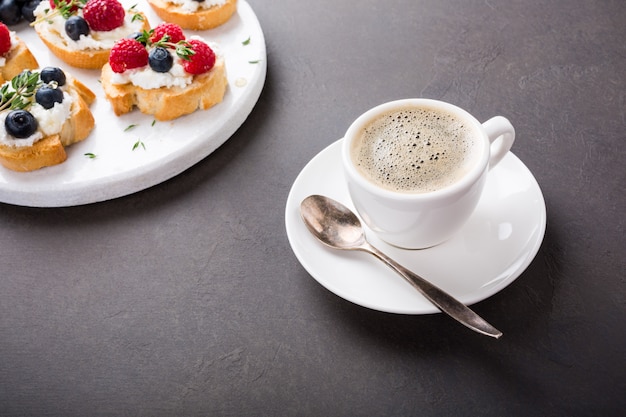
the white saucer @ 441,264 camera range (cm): 53.4
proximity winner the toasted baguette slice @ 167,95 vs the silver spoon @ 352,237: silver spoon
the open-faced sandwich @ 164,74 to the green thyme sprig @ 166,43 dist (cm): 2.0
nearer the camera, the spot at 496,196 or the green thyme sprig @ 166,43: spot at 496,196
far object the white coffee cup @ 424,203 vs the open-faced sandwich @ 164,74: open-faced sandwich
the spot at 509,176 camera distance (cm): 56.3
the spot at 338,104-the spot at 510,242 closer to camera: spot at 510,242
